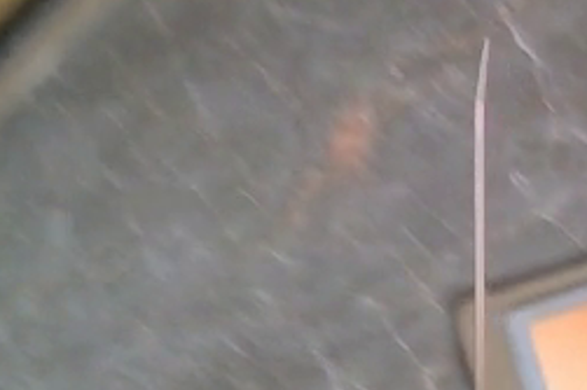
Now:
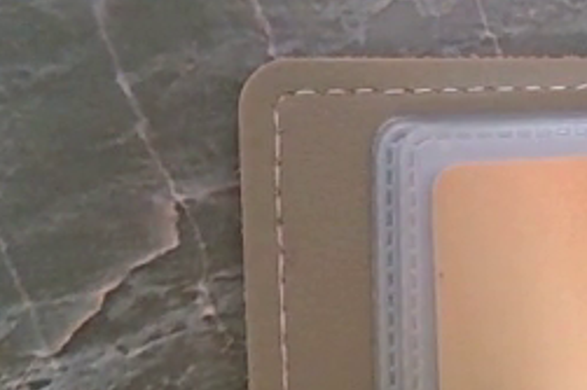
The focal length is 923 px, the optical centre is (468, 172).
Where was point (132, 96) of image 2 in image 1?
[405, 346]
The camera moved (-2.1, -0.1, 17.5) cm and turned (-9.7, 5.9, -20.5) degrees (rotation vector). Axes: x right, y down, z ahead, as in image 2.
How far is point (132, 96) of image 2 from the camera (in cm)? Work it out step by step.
Match in image 1: (405, 346)
Lens distortion: small
With the camera's turn undone = (405, 346) rotated by (9.7, -5.9, 20.5) degrees = (282, 142)
Parallax in x = 282 - 132 = 150 px
Pixels from centre = 282 - 468 = -186 px
Depth = (focal length × move right - pixels from centre × move ahead) / parallax = (923 × (-2.1) - (-186) × 17.5) / 150 = (-1938.3 - (-3255)) / 150 = 1316.7 / 150 = 8.8 cm
